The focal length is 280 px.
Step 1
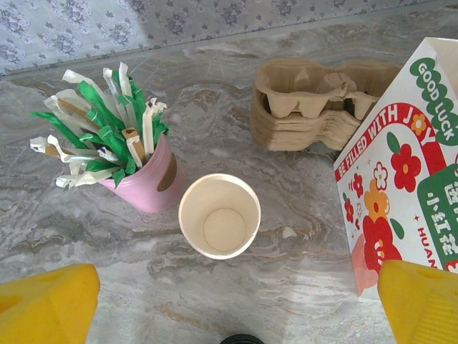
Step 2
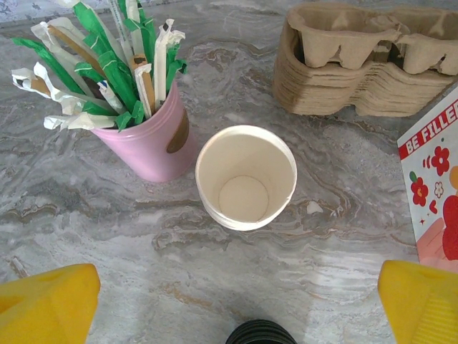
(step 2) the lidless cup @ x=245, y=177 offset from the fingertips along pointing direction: 24.3 centimeters
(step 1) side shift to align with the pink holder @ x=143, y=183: Left 11.4 centimeters
